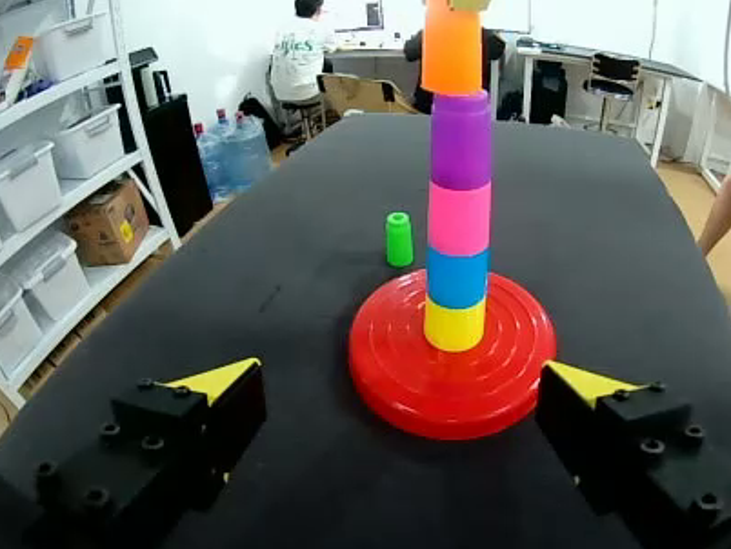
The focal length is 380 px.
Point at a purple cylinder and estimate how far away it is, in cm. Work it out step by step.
Pixel: (460, 119)
Edge pixels: (431, 140), (490, 140)
Size in pixels = 490 - 431 = 59 px
Physical size ~ 3.2 cm
Distance = focal length * physical size / size in pixels = 380 * 3.2 / 59 = 20.6 cm
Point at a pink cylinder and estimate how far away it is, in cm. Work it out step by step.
Pixel: (460, 213)
Edge pixels: (427, 219), (487, 221)
Size in pixels = sqrt((487 - 427)**2 + (221 - 219)**2) = 60 px
Physical size ~ 3.6 cm
Distance = focal length * physical size / size in pixels = 380 * 3.6 / 60 = 22.8 cm
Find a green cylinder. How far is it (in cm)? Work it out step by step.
Pixel: (400, 237)
Edge pixels: (399, 213), (399, 266)
Size in pixels = 266 - 213 = 53 px
Physical size ~ 5.7 cm
Distance = focal length * physical size / size in pixels = 380 * 5.7 / 53 = 40.9 cm
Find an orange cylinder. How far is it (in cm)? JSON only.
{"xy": [451, 37], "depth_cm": 17.1}
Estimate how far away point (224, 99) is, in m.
2.19
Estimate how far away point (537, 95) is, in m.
2.15
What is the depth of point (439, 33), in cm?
17.3
